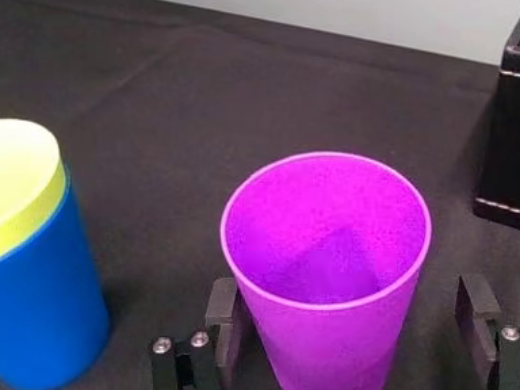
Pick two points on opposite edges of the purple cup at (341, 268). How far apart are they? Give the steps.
Actual size ≈ 8.4 cm
Edge pixels: (294, 155), (386, 375)
Size in pixels = √((386 − 294)² + (375 − 155)²) = 238 px
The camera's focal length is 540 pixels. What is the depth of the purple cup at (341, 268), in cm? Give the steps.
Distance from the camera = focal length × actual size ÷ size in pixels = 540 × 8.4 ÷ 238 = 19.1 cm
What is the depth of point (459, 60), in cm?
38.6
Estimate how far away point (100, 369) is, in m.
0.213
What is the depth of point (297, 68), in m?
0.391
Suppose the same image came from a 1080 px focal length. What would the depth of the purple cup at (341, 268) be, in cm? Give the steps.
Distance from the camera = focal length × actual size ÷ size in pixels = 1080 × 8.4 ÷ 238 = 38.1 cm
